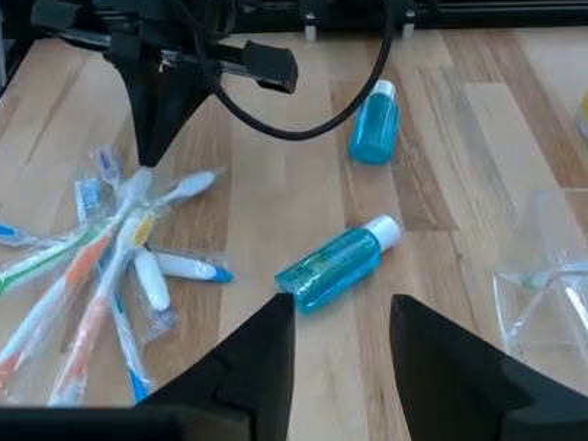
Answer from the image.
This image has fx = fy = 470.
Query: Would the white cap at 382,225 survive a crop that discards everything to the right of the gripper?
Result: No.
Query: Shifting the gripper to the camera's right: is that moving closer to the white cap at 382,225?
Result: Yes.
